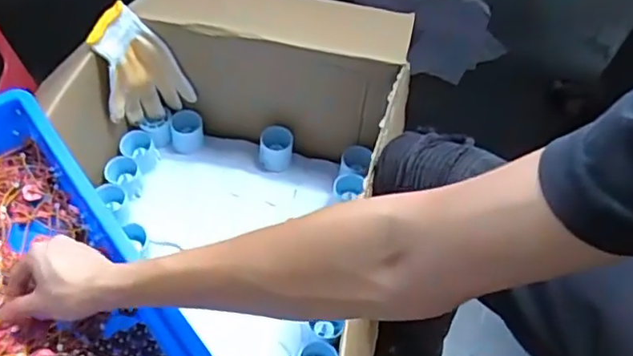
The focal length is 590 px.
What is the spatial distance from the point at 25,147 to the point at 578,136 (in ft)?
1.838

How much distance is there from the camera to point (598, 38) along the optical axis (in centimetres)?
147.6

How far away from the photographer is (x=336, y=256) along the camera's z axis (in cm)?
37.2

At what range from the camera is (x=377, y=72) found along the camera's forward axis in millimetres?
803

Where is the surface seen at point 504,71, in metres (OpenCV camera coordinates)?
(0.432, -0.245, 1.424)

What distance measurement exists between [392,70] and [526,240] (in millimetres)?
524

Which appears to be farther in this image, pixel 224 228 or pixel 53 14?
pixel 53 14

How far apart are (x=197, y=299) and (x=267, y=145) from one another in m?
0.523

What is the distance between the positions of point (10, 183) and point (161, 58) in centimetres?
30.7

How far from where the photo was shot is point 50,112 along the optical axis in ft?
2.559

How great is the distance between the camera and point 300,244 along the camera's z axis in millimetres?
381

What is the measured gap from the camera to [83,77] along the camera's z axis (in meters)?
0.771

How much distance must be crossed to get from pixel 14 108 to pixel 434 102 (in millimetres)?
897

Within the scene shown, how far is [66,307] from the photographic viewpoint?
463 millimetres

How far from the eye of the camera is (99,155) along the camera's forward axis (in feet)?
2.809

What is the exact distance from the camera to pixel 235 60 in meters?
0.835

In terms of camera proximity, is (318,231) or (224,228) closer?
(318,231)

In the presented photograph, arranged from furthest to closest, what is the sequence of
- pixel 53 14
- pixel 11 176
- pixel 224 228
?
pixel 53 14 → pixel 224 228 → pixel 11 176

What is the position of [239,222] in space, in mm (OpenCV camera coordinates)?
(-121, 70, 899)

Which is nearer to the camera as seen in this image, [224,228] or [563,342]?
[563,342]

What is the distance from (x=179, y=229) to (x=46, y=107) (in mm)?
255

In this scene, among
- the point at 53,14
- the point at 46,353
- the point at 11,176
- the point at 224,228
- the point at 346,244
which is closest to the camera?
the point at 346,244

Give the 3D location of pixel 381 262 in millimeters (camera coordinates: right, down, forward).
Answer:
(38, 52, 361)
